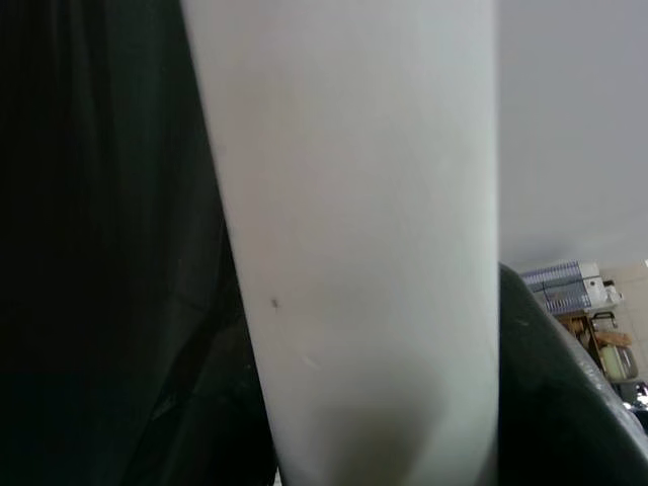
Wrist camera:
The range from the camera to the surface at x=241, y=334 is 6.2 cm.
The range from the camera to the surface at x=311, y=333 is 5.5 cm.
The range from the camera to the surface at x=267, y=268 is 5.6 cm.
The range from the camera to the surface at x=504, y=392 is 5.9 cm.
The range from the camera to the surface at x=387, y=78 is 5.1 cm.
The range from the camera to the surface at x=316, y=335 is 5.4 cm.
